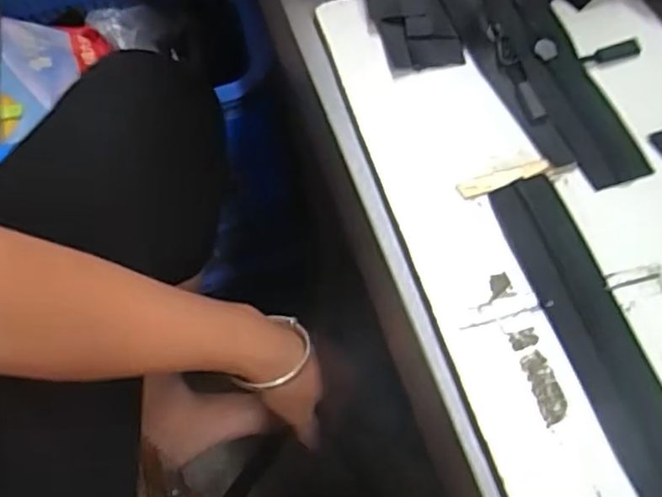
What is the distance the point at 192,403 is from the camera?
680 millimetres

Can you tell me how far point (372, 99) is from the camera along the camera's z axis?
0.36 m

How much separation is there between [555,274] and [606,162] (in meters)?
0.07

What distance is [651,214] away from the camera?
312 millimetres

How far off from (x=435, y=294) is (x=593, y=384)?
0.08 meters

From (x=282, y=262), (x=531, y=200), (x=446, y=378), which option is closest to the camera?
(x=446, y=378)

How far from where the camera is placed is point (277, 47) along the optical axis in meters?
0.56

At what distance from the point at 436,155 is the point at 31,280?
21.5cm

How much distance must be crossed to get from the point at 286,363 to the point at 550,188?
210 millimetres

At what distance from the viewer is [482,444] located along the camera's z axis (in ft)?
0.90

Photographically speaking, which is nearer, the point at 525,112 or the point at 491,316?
the point at 491,316

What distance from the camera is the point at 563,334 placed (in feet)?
0.94

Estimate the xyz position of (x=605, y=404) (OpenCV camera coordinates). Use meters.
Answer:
(0.113, 0.064, 0.272)

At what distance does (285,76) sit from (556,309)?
36.1 cm

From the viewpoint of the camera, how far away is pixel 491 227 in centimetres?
31.7

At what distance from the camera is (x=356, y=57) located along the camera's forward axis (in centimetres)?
38.1

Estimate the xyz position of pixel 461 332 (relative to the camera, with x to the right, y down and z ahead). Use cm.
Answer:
(5.8, 3.7, 29.2)

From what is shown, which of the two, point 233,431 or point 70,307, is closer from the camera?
point 70,307

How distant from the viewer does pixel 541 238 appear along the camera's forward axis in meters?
0.31

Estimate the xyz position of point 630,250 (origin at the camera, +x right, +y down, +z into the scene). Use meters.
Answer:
(0.137, 0.001, 0.303)

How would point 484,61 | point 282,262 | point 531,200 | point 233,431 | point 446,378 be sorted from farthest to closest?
point 282,262, point 233,431, point 484,61, point 531,200, point 446,378

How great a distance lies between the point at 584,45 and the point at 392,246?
155 millimetres

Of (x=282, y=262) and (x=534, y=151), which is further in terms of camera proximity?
(x=282, y=262)
